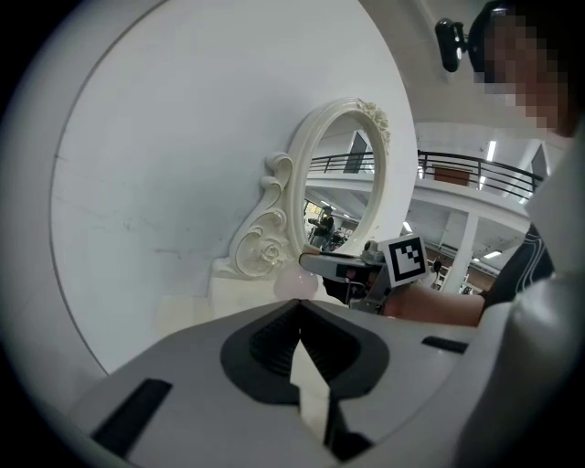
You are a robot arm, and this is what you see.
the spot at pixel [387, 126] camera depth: 44 cm
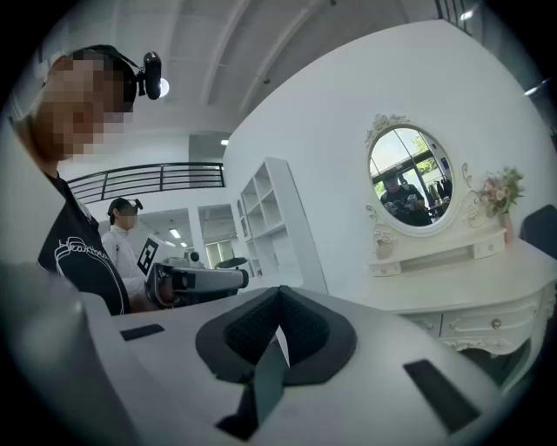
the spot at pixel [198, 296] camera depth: 16 cm
